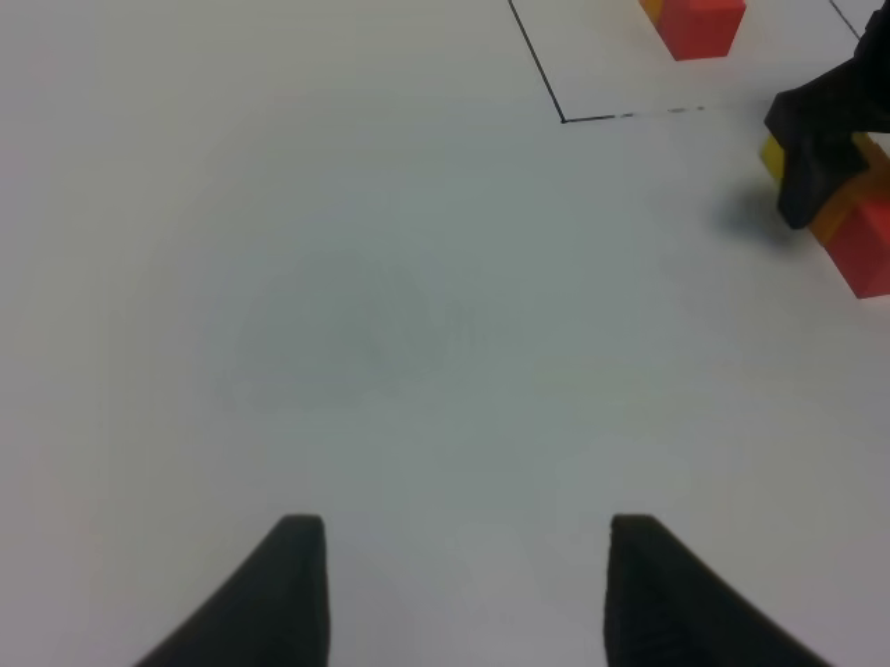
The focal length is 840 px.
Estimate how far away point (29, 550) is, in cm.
34.0
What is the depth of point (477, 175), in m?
0.50
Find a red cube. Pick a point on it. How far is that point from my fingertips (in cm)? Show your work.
Where the fingertips would meet: at (475, 544), depth ≈ 12.4 cm
Red cube: at (697, 28), depth ≈ 57.8 cm
Ahead = object depth - fingertip depth = 57.8 - 12.4 = 45.4 cm
Right of the fingertips ≈ 16.3 cm
Down from the fingertips ≈ -24.1 cm
Distance = √(ahead² + right² + down²) = √(45.4² + 16.3² + (-24.1)²) = 53.9 cm
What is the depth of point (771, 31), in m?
0.62
